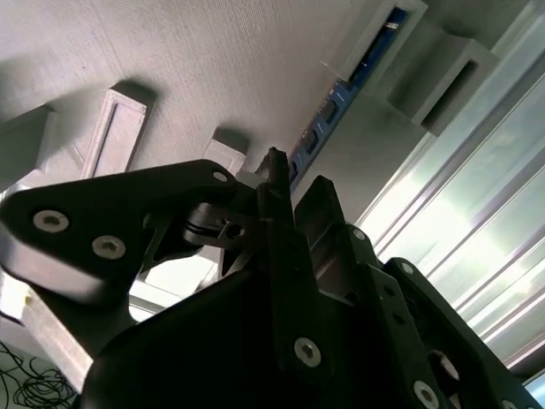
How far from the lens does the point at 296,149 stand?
0.167 m

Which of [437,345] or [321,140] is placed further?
[321,140]

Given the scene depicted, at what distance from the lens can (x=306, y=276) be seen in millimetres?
86

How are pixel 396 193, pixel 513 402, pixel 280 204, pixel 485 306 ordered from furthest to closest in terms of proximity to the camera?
pixel 485 306 → pixel 396 193 → pixel 280 204 → pixel 513 402

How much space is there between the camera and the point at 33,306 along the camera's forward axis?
6.6 centimetres

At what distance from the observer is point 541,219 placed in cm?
20.4

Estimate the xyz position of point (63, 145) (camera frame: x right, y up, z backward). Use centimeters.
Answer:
(-10.1, 2.9, -16.7)

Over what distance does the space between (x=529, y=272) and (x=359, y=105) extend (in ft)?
0.548

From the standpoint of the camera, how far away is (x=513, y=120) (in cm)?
17.3

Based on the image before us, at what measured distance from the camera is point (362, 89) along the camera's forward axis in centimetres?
13.3

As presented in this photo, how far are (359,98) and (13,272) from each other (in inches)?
5.62

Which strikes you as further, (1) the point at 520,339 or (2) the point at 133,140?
(1) the point at 520,339

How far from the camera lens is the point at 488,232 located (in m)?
0.208

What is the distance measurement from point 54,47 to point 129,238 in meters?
0.118

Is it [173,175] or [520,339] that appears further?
[520,339]

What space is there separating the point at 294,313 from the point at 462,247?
17.8cm

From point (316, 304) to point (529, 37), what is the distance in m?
0.159

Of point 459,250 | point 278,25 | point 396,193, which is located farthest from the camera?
point 459,250

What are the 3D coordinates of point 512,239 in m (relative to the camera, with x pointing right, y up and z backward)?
(0.145, -0.021, -0.211)

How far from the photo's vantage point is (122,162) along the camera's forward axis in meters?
0.162

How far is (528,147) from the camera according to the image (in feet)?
0.592

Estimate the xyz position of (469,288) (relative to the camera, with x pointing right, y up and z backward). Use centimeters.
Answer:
(13.0, -5.6, -23.1)

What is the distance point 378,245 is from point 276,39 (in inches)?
5.10
